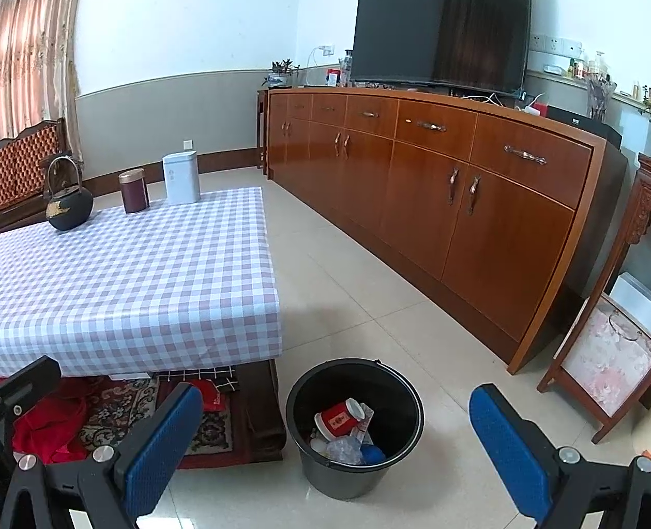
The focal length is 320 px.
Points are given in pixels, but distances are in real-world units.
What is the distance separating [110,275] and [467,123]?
3.317 ft

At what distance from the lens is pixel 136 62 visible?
1972mm

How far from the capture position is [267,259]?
49.4cm

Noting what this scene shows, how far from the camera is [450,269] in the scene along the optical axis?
3.496 feet

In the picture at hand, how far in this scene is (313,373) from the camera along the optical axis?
1.862 ft

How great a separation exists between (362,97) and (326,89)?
342 millimetres

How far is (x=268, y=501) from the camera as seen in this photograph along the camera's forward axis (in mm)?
528

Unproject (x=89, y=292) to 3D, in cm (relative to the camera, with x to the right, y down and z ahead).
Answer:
(-37.6, 3.5, 40.3)

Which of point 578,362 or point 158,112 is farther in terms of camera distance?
point 158,112

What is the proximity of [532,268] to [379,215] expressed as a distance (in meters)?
0.736

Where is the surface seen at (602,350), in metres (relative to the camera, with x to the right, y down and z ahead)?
(0.772, 0.218, 0.609)

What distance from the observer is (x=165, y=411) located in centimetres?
8.2

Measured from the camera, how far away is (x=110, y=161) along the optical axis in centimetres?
228.8

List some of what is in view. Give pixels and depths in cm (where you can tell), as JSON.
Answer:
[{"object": "red-and-white carton", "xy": [338, 418], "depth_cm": 55.6}, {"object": "round black plastic bucket", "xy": [312, 447]}]

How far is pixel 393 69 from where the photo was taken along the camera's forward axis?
4.637 ft

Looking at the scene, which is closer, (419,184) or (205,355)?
(205,355)

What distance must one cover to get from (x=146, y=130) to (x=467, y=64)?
100.47 inches
